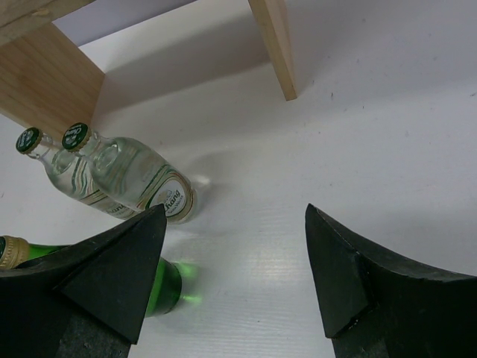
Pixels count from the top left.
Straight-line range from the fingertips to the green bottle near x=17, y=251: 15.3 cm.
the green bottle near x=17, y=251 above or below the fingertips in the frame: Below.
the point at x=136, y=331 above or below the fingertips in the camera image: Below.
